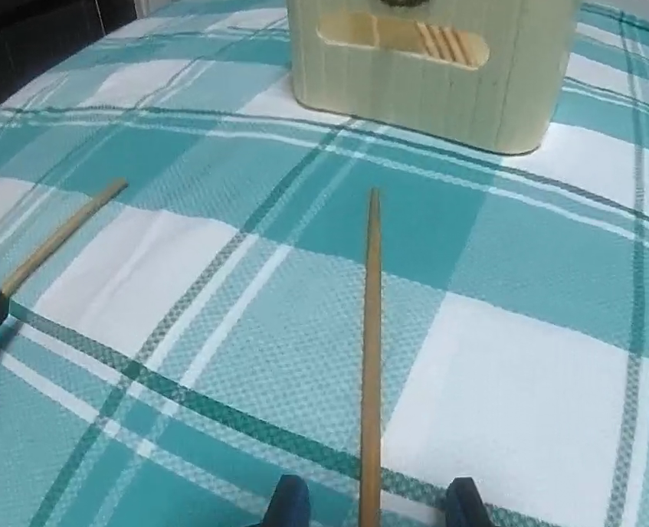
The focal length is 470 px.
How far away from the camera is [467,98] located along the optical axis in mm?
229

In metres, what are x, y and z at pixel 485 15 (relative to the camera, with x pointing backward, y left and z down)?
(-0.194, -0.071, -0.123)

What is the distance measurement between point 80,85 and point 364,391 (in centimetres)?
41.5

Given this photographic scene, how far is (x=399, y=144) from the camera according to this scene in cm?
24.9

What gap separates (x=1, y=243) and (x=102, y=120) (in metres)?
0.131

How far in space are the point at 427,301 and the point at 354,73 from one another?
0.150m

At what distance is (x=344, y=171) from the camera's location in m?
0.235

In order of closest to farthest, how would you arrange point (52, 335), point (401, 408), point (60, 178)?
1. point (401, 408)
2. point (52, 335)
3. point (60, 178)

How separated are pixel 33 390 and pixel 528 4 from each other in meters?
0.266

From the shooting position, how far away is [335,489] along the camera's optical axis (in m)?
0.125

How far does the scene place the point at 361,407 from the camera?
14.4 cm

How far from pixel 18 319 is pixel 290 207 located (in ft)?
0.454

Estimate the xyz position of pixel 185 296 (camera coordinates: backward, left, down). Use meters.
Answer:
(-0.183, 0.055, 0.012)

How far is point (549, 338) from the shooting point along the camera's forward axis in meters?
0.157

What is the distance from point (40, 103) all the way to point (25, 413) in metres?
0.358

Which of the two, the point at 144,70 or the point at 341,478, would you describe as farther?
the point at 144,70

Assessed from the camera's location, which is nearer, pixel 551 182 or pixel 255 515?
pixel 255 515

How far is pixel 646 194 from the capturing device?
8.56 inches

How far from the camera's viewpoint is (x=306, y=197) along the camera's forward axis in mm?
221

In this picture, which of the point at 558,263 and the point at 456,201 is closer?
the point at 558,263

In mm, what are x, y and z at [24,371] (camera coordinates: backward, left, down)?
(-165, 127, 37)

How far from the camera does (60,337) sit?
174 millimetres

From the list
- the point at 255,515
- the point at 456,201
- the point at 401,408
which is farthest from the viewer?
the point at 456,201
